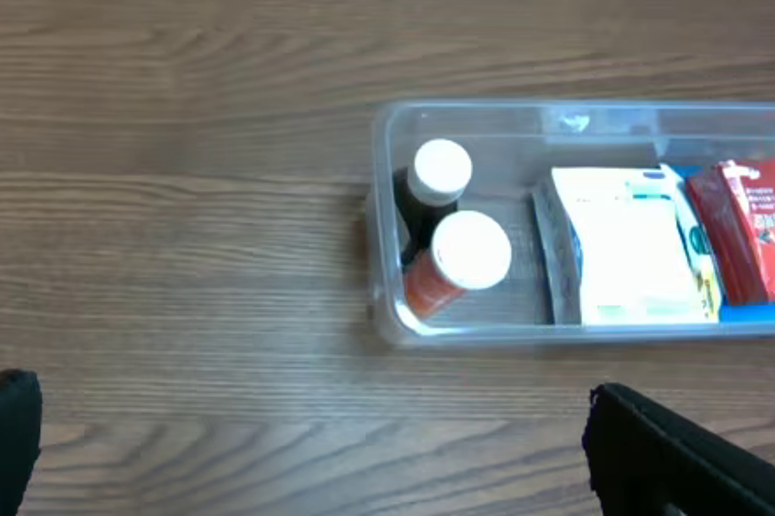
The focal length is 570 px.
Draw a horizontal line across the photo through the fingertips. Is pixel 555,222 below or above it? Above.
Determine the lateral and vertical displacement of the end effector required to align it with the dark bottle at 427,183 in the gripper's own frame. Right: 0.057 m; down: 0.043 m.
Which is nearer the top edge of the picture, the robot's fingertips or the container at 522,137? The container at 522,137.
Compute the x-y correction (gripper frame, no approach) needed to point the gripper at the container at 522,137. Right: 0.130 m; down: 0.047 m.
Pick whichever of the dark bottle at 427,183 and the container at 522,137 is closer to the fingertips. The dark bottle.
